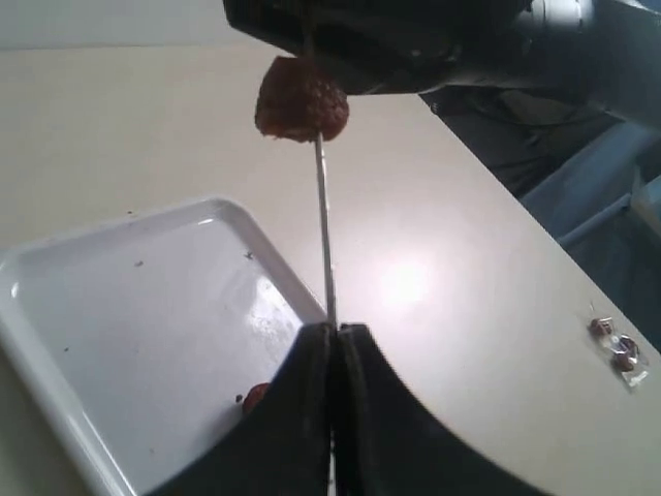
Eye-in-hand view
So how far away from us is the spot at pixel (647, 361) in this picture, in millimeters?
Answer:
Around 690 mm.
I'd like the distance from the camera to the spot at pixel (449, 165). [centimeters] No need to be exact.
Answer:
Around 75 cm.
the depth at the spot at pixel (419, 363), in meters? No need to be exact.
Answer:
Around 0.43 m.
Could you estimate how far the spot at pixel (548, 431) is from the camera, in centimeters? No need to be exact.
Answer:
Around 48 cm.
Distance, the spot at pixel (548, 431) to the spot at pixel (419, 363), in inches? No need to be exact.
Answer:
Around 6 in.
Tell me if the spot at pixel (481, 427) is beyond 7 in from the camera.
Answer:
Yes.
